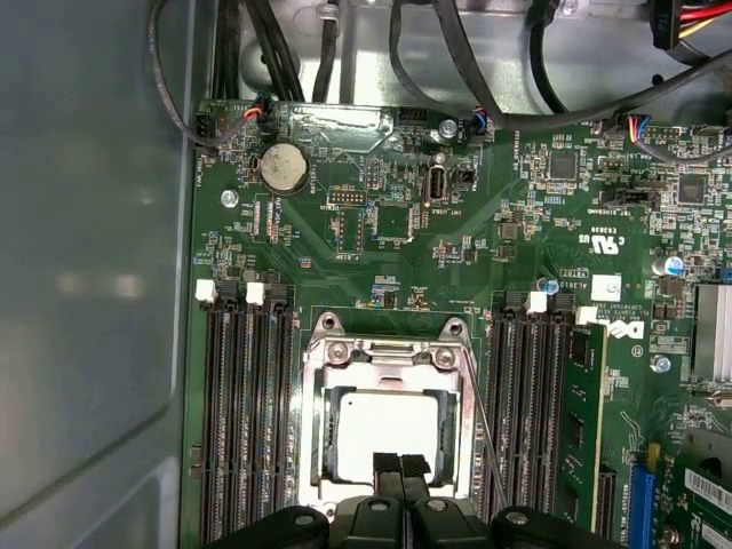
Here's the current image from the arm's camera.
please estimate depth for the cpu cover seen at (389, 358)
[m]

0.194 m

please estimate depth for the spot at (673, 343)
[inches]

7.9 in

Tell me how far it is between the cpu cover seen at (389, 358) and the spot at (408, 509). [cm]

8.7 cm

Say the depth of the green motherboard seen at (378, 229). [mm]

199 mm

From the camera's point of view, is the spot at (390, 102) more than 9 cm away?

Yep

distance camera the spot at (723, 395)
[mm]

200 mm

